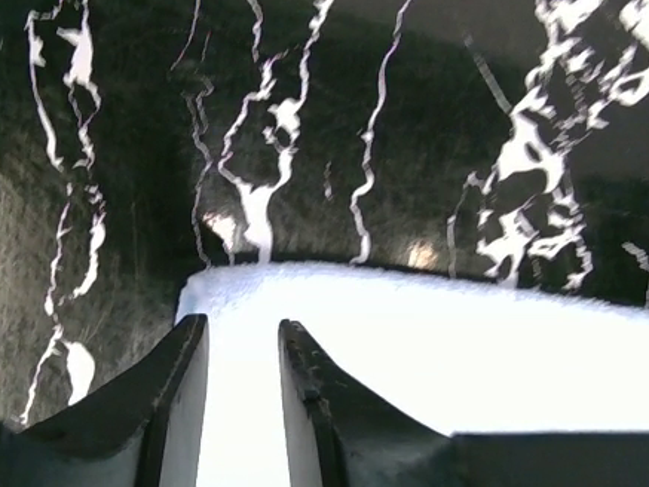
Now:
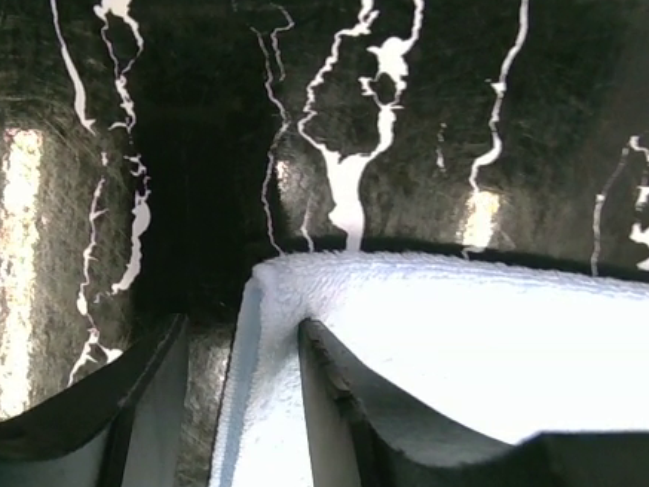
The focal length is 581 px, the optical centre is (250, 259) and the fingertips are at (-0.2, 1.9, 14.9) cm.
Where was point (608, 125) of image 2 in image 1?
[451, 165]
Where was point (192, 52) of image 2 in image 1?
[137, 110]
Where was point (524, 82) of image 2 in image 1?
[386, 133]
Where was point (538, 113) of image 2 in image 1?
[398, 156]
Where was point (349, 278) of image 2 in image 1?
[263, 281]
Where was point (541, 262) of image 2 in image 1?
[410, 268]
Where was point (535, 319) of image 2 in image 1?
[408, 314]
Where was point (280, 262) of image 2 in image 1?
[208, 273]
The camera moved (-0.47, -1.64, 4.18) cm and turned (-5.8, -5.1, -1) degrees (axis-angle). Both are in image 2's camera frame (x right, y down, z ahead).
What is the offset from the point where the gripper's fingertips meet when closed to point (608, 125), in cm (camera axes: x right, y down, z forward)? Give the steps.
In image 1: (451, 165)
Lens distortion: small
Without the rotation = (451, 165) rotated by (5.8, 5.1, 1) degrees = (518, 103)
Shift in x = 518 − 608 = -90 px
Pixels from centre = 518 − 250 = 268 px
Depth = (focal length × move right − pixels from centre × move ahead) / shift = (581 × (-0.47) − 268 × 4.18) / (-90) = (-273.07 − 1120.24) / (-90) = -1393.31 / (-90) = 15.5 cm
Right of the camera = (x − centre x) × depth / focal length = (608 − 250) × 15.5 / 581 = 9.6 cm
Down from the camera = (y − centre y) × depth / focal length = (125 − 259) × 15.5 / 581 = -3.6 cm
From the fingertips = (right, down, depth) − fingertips = (9.6, -3.6, 15.5) − (-0.2, 1.9, 14.9) = (9.8, -5.5, 0.6) cm
If I closed now, would that point be between the fingertips? no
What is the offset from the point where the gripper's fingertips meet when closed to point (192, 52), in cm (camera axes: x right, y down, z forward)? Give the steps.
In image 1: (137, 110)
Lens distortion: small
Without the rotation = (137, 110) rotated by (5.8, 5.1, 1) degrees = (190, 46)
Shift in y = 46 − 52 = -6 px, too small to triangulate
Depth by eye ≈ 13.1 cm
Right of the camera = (x − centre x) × depth / focal length = (192 − 250) × 13.1 / 581 = -1.3 cm
Down from the camera = (y − centre y) × depth / focal length = (52 − 259) × 13.1 / 581 = -4.7 cm
From the fingertips = (right, down, depth) − fingertips = (-1.3, -4.7, 13.1) − (-0.2, 1.9, 14.9) = (-1.1, -6.6, -1.8) cm
If I closed now, would that point be between the fingertips? no
